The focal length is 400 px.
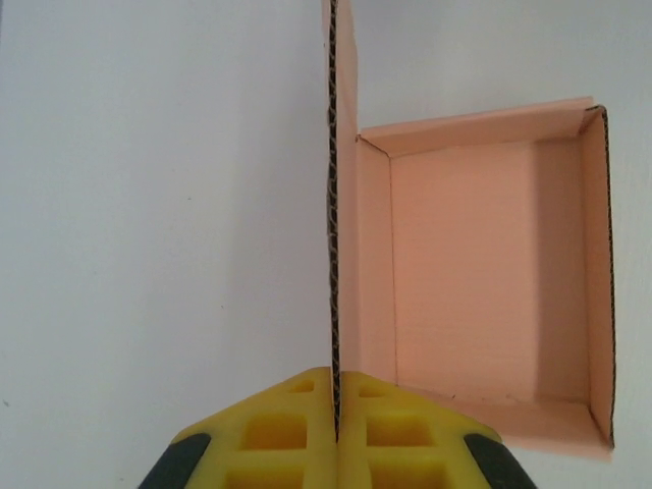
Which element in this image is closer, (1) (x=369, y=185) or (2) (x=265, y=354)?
(1) (x=369, y=185)

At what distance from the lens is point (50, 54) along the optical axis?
358mm

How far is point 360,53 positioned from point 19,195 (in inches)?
13.01

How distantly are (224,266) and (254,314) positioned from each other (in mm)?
41

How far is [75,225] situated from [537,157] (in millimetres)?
350

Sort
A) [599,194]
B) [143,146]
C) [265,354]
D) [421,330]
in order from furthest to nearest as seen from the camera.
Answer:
[143,146]
[265,354]
[421,330]
[599,194]

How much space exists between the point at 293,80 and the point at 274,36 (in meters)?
0.038

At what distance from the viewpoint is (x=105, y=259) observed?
325mm

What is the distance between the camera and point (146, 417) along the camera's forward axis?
303 mm

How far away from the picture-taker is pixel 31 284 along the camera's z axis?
353mm

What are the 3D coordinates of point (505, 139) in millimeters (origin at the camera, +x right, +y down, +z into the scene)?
(95, -55, 206)

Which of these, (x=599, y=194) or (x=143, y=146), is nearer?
(x=599, y=194)

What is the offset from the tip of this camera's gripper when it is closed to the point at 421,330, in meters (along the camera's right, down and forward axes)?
(0.052, 0.013, 0.126)

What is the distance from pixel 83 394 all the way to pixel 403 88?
34.1 cm

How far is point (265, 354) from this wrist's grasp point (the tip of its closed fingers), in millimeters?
186

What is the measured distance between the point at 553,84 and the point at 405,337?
154mm

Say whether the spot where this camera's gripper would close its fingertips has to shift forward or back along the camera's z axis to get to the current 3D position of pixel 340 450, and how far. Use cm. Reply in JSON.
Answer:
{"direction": "back", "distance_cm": 3.2}

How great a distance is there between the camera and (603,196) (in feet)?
0.597

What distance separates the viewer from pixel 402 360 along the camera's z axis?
22.2cm

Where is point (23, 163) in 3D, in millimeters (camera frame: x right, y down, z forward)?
(-275, -75, 364)

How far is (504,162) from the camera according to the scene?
0.209 m

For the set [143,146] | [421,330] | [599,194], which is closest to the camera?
[599,194]

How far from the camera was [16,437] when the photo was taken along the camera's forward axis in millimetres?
347

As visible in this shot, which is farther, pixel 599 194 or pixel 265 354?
pixel 265 354

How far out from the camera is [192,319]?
0.292 m

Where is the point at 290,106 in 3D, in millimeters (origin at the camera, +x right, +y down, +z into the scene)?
(-22, -94, 272)

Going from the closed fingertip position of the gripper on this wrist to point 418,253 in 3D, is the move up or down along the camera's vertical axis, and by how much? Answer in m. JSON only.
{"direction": "up", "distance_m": 0.030}
